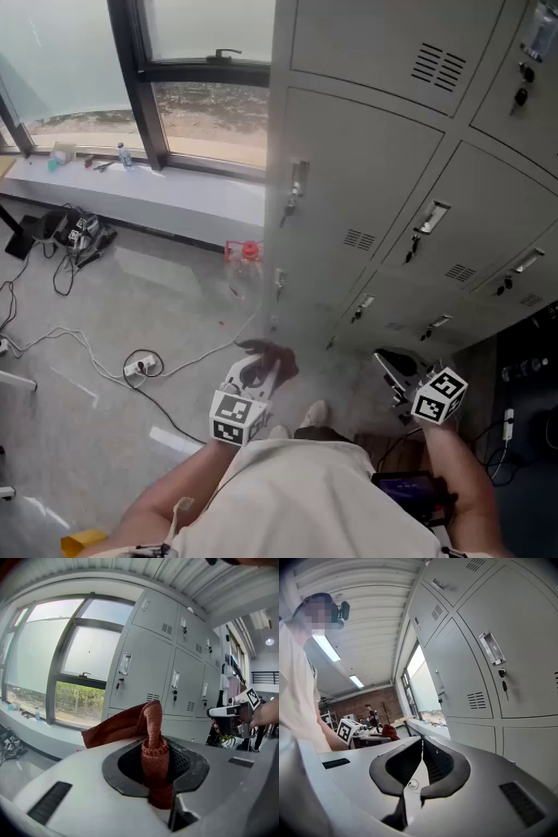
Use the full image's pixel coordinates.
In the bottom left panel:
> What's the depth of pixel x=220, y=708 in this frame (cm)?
16.1cm, roughly.
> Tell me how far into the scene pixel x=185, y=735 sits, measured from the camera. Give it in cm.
51.2cm from the camera.
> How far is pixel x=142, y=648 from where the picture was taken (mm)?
The camera is 382mm from pixel x=142, y=648.
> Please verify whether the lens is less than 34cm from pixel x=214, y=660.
no
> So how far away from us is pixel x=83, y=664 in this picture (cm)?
91.1cm, roughly.
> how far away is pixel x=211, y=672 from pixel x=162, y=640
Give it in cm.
Approximately 50.7cm.
